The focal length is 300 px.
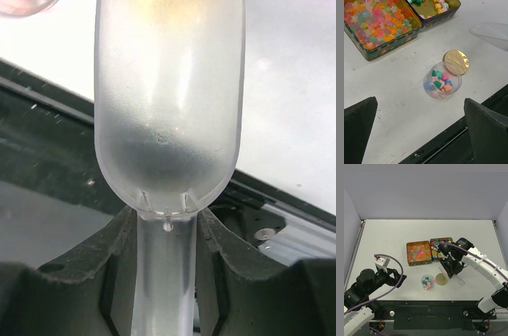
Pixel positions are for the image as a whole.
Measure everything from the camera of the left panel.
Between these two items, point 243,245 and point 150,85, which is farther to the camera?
point 150,85

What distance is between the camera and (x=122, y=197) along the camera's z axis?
0.125 metres

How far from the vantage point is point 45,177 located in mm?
388

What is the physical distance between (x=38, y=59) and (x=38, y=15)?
0.131ft

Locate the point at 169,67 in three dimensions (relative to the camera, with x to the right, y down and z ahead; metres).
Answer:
(0.000, -0.037, 0.112)

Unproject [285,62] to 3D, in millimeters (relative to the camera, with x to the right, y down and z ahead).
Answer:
(111, -99, 284)

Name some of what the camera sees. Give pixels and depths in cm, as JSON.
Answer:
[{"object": "empty scoop", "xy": [167, 105], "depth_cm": 11.4}]

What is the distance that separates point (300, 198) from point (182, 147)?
34.9 centimetres

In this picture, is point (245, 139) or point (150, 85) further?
point (245, 139)

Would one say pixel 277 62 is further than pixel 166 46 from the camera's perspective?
Yes

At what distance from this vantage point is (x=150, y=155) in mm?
118

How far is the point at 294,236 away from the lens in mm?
478

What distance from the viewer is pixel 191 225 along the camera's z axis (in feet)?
0.410

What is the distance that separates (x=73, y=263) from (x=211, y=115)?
0.075m

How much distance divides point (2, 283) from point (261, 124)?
0.328 metres

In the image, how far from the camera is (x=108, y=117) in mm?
118

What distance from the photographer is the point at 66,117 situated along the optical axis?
0.330m

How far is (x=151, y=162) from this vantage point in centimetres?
11.8
